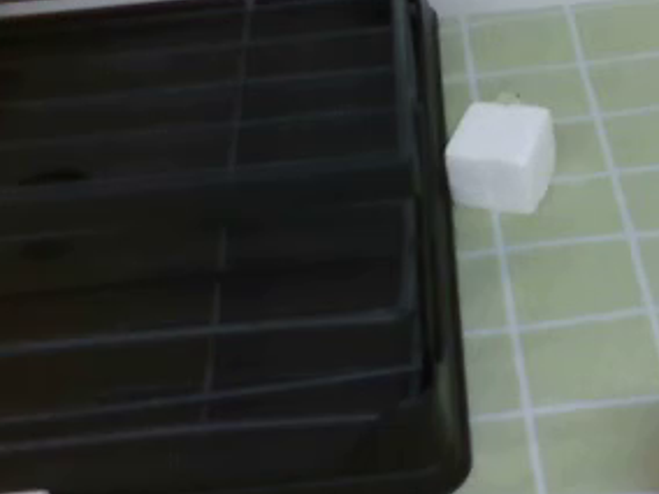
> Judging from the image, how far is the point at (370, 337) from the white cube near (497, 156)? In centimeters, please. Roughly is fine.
roughly 12 centimeters
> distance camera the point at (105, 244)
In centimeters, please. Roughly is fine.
roughly 53 centimeters
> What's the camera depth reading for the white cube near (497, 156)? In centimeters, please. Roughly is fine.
roughly 53 centimeters
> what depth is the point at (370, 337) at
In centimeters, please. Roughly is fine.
roughly 45 centimeters
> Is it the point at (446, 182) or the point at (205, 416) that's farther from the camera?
the point at (446, 182)
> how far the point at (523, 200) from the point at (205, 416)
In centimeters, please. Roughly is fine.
roughly 16 centimeters
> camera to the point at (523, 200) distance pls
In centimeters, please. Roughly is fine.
roughly 54 centimeters
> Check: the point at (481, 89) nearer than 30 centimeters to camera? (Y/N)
N
